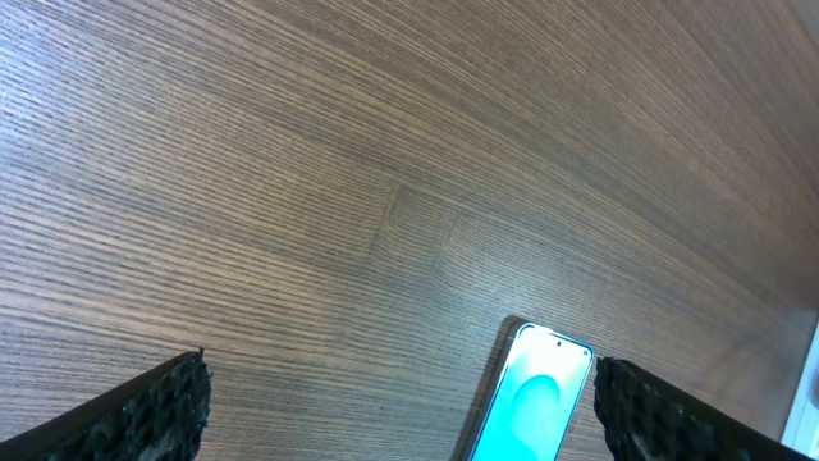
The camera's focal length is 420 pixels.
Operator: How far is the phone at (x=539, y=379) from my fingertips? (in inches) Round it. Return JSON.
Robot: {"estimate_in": 7}
